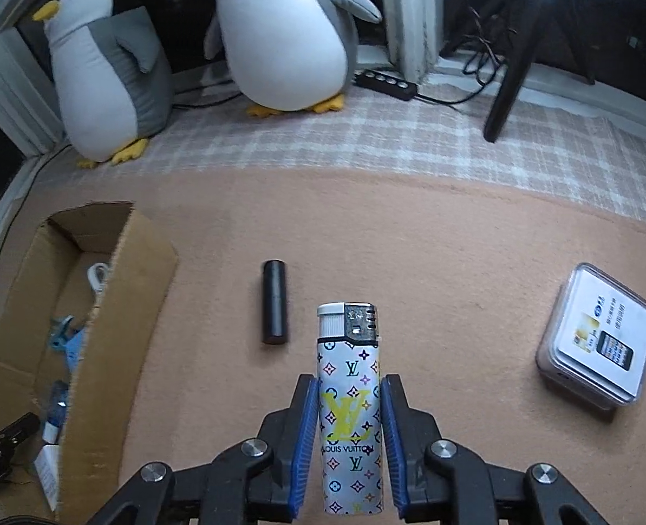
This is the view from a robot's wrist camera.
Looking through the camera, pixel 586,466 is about 122 millimeters away.
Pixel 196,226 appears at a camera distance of 272 millimeters.
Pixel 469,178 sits 240 millimeters from the camera.
